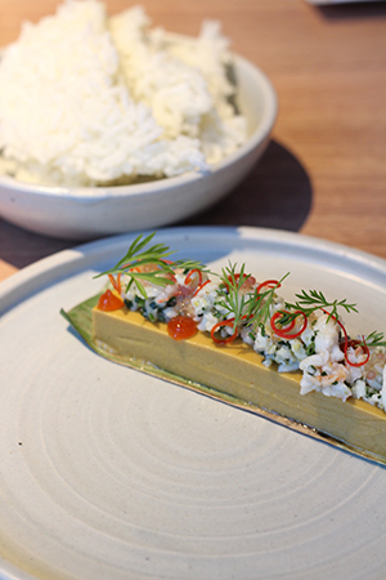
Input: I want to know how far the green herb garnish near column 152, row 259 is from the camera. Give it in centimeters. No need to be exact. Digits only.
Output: 37
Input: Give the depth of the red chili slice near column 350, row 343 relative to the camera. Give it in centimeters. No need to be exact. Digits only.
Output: 34
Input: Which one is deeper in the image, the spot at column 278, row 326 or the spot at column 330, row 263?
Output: spot at column 330, row 263
